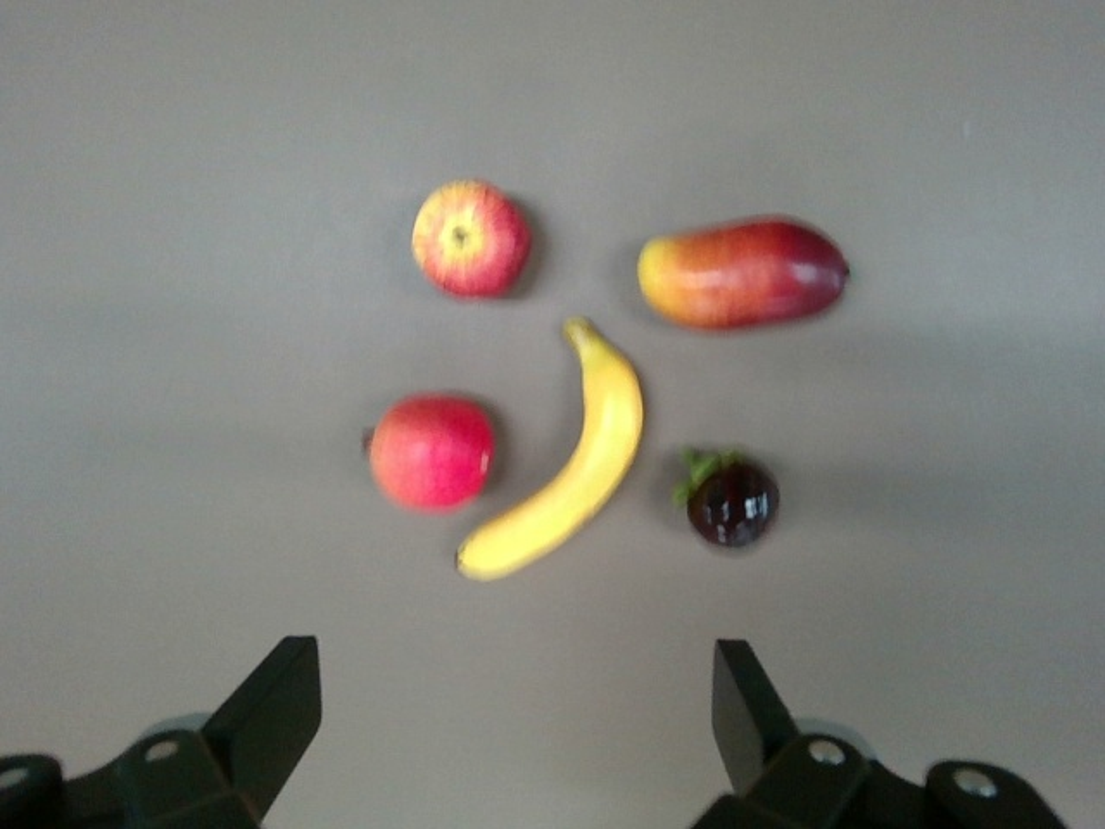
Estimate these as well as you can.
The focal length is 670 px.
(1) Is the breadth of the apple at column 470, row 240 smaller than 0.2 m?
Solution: yes
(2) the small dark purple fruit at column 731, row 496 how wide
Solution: 0.064 m
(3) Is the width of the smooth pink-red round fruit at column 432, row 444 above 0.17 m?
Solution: no
